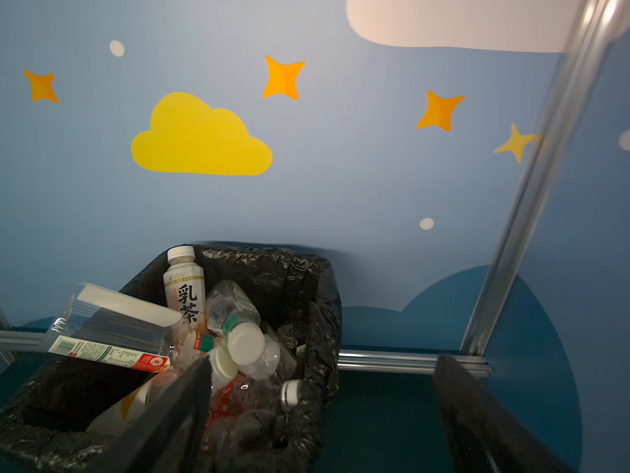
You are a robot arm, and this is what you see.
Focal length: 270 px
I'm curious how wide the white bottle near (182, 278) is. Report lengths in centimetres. 6 centimeters
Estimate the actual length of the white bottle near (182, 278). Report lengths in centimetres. 11 centimeters
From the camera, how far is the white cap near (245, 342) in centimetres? 32 centimeters
